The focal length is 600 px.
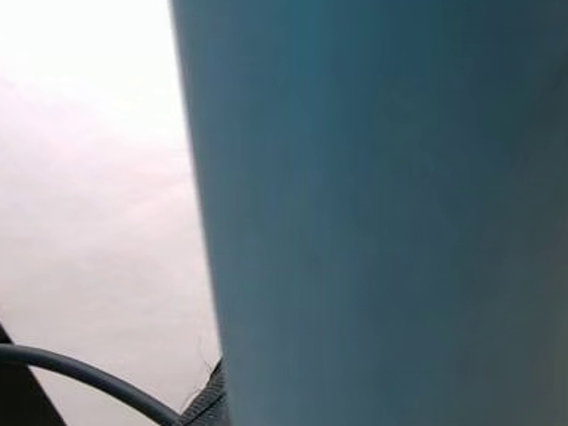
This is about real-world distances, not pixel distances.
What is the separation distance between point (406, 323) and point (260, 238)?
0.014m

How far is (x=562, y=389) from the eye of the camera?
0.150 ft

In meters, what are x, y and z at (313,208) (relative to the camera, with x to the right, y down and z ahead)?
(0.002, 0.000, 0.047)

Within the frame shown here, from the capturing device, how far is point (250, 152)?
4.9cm

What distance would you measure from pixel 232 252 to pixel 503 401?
27mm

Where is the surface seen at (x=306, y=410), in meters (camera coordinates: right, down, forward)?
(0.002, 0.018, 0.055)

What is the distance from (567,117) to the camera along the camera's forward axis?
0.038 meters

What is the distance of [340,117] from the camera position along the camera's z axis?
43 mm

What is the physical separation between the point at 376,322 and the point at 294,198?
1.2 cm

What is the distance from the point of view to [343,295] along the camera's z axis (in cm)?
4.8

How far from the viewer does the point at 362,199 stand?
4.4cm

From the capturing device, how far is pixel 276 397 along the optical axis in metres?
0.057

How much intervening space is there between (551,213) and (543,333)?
1.0 centimetres

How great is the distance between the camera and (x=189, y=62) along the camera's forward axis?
0.052 m

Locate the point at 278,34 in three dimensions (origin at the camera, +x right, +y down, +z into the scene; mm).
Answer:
(0, -13, 44)

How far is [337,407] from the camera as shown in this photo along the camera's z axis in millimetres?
52
